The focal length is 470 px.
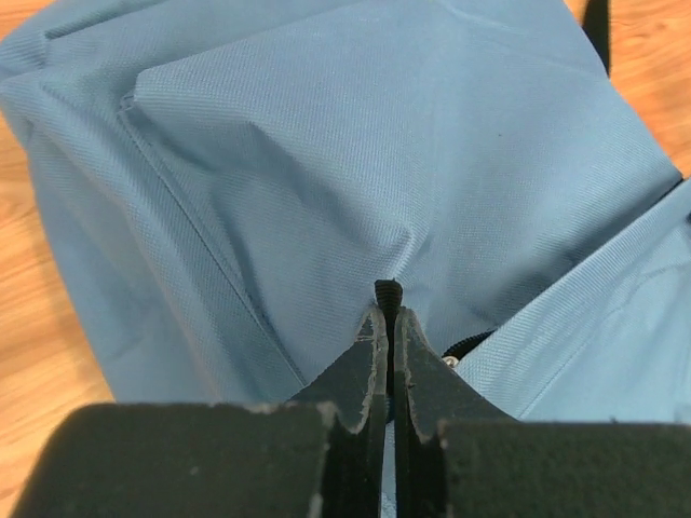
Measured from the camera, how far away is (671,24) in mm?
411

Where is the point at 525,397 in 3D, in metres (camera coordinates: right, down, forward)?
(0.078, 0.061, 0.195)

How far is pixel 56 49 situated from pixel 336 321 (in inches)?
6.37

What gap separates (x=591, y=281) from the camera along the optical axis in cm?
19.2

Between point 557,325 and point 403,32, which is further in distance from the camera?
point 403,32

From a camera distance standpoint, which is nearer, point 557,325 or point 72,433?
point 72,433

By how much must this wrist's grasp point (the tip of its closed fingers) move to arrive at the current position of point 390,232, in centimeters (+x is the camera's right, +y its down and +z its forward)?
(0.3, -2.9, 3.7)

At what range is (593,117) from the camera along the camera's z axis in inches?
8.51

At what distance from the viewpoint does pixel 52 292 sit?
24.8cm

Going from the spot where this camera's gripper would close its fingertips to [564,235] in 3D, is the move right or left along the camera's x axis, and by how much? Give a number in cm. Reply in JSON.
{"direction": "right", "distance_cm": 8.3}

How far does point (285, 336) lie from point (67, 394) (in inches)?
4.98

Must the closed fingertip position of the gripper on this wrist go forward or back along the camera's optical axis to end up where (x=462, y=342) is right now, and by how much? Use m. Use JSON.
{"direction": "forward", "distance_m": 0.045}

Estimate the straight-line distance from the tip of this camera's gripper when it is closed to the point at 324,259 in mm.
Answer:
53

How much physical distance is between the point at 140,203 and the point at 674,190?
0.24 metres

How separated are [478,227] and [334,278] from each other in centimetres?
6.8

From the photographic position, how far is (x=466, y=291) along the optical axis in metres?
0.20

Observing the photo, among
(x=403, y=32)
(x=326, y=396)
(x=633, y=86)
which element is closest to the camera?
(x=326, y=396)

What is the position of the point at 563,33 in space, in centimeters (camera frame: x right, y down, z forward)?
(11.4, -11.8, 23.3)

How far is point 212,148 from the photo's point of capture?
19.7 cm

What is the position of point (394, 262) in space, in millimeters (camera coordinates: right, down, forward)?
(20, 2, 185)

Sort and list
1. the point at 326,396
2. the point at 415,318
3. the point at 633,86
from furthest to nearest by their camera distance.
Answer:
the point at 633,86 → the point at 415,318 → the point at 326,396

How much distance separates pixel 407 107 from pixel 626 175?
0.359 feet

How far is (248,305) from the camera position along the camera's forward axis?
19.9 cm

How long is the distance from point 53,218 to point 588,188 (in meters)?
0.24

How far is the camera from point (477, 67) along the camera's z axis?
0.22 metres

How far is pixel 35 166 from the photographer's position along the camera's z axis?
0.21 metres

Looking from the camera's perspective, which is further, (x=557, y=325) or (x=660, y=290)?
(x=660, y=290)
